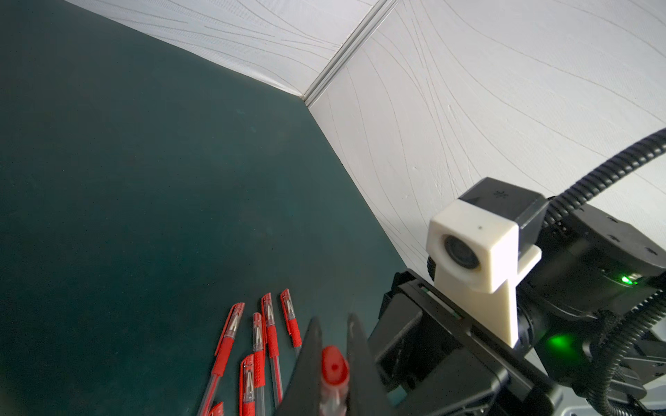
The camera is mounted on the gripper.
State the distance between the gripper fingertips and the outermost pen at pixel [223, 350]. Give it in mm.
Answer:
It's 178 mm.
